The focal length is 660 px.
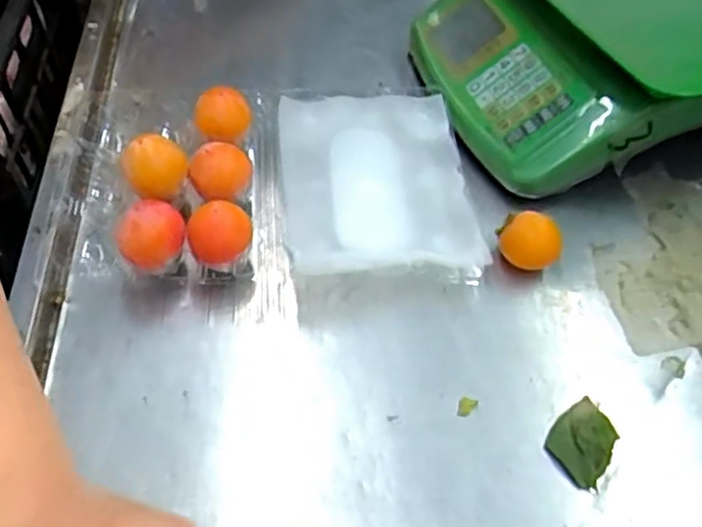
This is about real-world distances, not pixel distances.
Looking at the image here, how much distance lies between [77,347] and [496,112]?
1.237ft

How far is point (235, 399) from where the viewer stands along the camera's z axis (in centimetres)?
43.2

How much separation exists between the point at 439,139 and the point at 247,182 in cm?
16.2

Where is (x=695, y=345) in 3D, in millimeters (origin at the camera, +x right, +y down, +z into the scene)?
(246, 59, 475)

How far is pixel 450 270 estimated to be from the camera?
48.3cm

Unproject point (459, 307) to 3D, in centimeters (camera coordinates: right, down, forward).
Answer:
(8.0, 3.2, 48.6)

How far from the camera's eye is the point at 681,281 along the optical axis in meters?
0.508

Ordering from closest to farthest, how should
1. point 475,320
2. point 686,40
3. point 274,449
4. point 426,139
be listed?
point 274,449
point 475,320
point 426,139
point 686,40

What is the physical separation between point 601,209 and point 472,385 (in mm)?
204

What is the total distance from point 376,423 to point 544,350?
0.132 metres

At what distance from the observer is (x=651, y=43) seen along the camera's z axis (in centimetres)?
101.5

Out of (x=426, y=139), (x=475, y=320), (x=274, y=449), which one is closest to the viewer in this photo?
(x=274, y=449)

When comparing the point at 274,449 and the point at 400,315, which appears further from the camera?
the point at 400,315

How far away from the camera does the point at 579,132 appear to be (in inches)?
19.93

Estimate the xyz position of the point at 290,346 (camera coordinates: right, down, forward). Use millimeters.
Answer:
(-43, 59, 469)

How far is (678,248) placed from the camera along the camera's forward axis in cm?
52.7

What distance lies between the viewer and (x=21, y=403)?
25.2cm

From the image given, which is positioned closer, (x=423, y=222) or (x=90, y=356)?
(x=90, y=356)

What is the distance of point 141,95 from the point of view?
1.887 ft

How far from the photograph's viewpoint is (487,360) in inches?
18.13

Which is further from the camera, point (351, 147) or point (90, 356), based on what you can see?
point (351, 147)

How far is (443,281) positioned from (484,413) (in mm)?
101

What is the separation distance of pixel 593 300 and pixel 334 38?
383 mm
